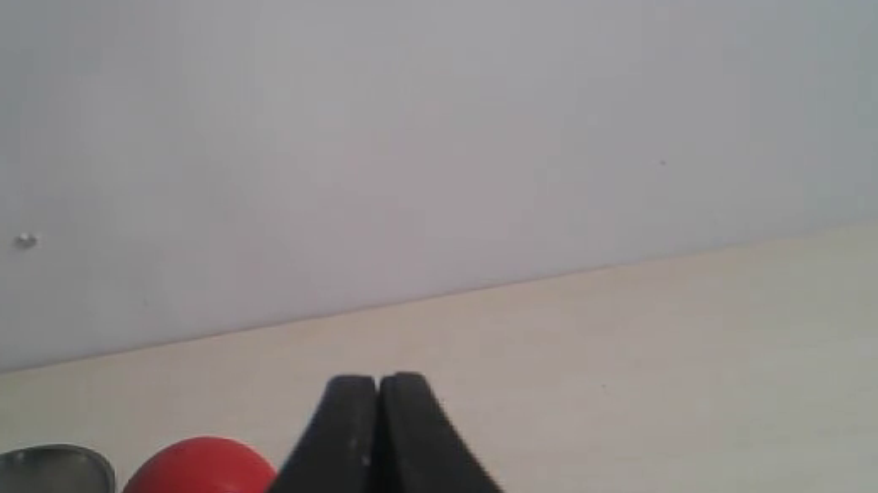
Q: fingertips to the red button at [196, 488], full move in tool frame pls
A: left 0.084m, down 0.202m and forward 0.239m
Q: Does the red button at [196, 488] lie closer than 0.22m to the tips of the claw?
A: no
